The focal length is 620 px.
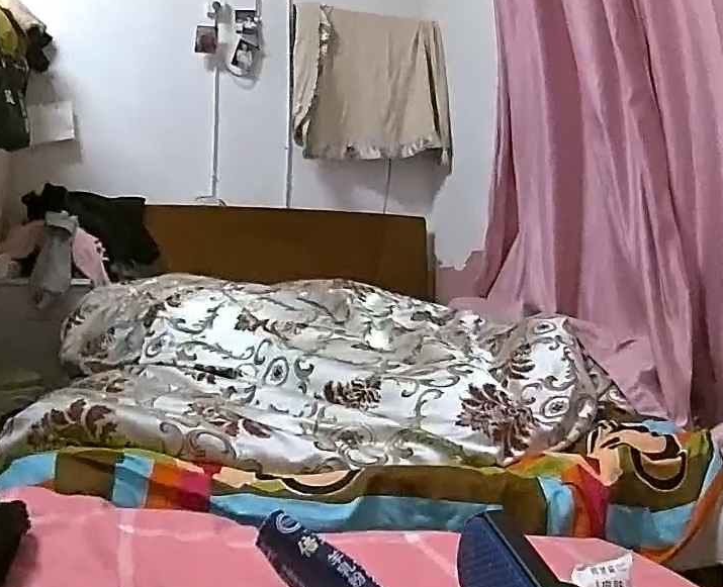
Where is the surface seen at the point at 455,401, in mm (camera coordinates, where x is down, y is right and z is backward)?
(178, 164, -1038)

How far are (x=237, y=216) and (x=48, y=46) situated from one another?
3.975 feet

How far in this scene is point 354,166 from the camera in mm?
2921

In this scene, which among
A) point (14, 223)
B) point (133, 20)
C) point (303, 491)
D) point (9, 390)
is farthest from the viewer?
point (133, 20)

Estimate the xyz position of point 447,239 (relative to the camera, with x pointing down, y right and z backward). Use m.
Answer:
(-0.251, 0.412, -2.922)

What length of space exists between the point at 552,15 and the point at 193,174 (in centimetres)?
170.7

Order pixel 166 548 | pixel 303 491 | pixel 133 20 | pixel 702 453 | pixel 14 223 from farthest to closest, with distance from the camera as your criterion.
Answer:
1. pixel 133 20
2. pixel 14 223
3. pixel 702 453
4. pixel 303 491
5. pixel 166 548

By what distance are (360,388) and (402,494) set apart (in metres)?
0.382

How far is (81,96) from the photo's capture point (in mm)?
2524

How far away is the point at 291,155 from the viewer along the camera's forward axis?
2.836 metres

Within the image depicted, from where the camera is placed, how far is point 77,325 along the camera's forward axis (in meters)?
1.864

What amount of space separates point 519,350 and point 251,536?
1.046 meters

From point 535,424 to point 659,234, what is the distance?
0.657 meters

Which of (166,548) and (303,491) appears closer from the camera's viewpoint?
(166,548)

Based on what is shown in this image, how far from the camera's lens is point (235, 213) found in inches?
106.74

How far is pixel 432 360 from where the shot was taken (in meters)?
1.295

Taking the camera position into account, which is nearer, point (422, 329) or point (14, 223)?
point (422, 329)

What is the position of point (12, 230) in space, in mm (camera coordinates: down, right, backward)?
(-278, -1401, -2236)

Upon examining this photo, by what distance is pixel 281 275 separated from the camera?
2723 mm

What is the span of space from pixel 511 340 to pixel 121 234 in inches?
66.15

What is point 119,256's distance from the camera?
2.368 m

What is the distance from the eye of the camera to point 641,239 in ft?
4.692

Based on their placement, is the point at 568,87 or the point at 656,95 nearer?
the point at 656,95
